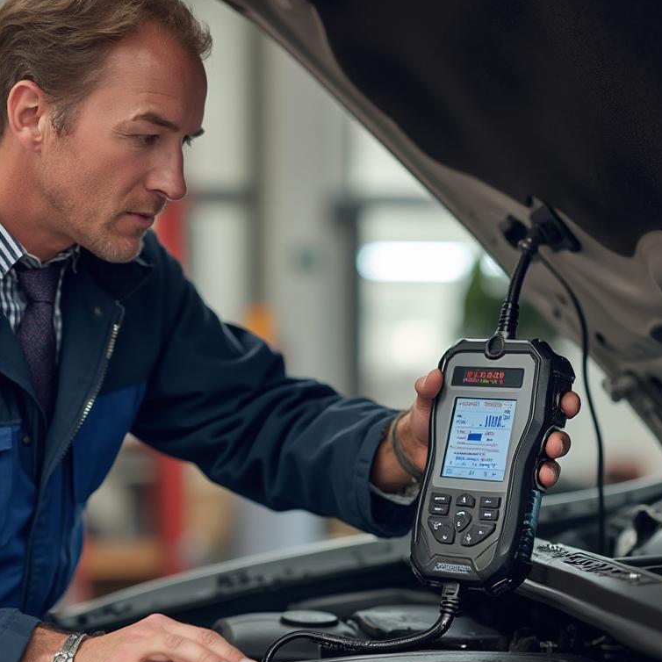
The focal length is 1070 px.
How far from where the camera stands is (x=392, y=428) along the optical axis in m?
1.51

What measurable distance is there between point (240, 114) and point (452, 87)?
5.14m

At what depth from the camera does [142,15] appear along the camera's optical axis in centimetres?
148

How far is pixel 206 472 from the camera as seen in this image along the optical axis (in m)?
1.72

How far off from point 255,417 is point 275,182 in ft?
15.0

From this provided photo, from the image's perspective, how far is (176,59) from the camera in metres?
1.46

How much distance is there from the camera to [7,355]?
1.35m

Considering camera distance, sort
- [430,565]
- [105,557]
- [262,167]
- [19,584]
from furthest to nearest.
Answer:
[262,167] → [105,557] → [19,584] → [430,565]

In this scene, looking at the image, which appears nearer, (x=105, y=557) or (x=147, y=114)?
(x=147, y=114)

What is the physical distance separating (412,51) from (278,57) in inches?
198

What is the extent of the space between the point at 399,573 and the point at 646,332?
0.51 meters

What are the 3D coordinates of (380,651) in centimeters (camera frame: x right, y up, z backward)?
(5, -35, -116)

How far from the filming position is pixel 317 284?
6.12 metres

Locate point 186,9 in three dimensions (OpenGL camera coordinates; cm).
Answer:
(-21, 46, -156)

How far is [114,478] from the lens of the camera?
17.9ft

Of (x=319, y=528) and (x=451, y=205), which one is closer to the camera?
(x=451, y=205)

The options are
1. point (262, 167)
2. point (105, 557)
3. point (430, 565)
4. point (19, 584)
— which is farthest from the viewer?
point (262, 167)

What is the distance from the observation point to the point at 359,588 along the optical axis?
1601 millimetres

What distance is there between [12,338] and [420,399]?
0.53m

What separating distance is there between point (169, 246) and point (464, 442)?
13.3 feet

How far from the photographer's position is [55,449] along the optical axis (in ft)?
4.67

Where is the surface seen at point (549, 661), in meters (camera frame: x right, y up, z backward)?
(0.22, -0.33, -1.07)

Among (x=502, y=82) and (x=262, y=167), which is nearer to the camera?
(x=502, y=82)
